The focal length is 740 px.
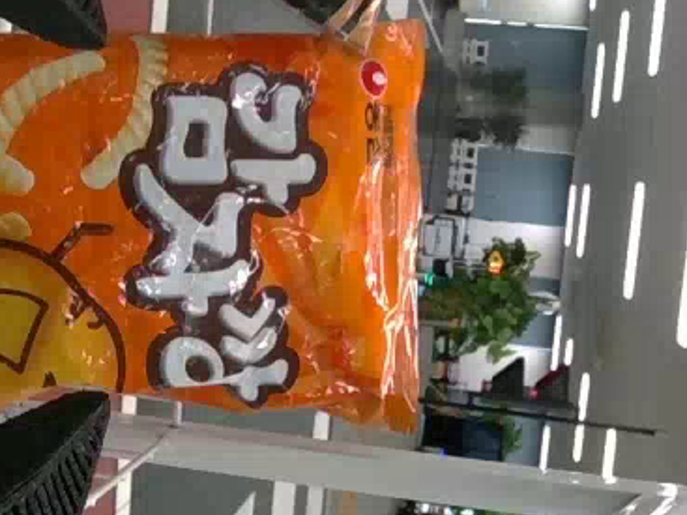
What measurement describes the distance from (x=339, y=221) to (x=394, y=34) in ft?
0.28

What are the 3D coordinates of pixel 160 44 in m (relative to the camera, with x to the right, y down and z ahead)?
(-0.065, -0.076, 0.264)

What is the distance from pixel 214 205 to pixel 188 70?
1.91 inches

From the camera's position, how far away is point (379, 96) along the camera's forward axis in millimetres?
280

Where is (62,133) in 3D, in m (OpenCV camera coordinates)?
(-0.092, -0.041, 0.247)

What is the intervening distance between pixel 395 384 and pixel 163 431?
0.363 feet

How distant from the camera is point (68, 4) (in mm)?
140

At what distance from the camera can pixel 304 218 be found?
0.878ft

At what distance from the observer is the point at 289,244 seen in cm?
26.9

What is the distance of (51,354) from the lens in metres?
0.26

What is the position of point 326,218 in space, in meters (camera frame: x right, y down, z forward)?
(-0.006, -0.015, 0.269)

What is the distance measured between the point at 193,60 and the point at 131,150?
0.04 meters

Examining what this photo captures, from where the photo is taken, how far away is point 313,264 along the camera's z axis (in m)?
0.27

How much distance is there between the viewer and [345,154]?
0.27 metres

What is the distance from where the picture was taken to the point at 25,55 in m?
0.25

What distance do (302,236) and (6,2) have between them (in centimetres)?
14.4

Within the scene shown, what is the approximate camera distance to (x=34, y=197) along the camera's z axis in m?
0.25

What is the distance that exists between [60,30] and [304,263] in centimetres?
13.7
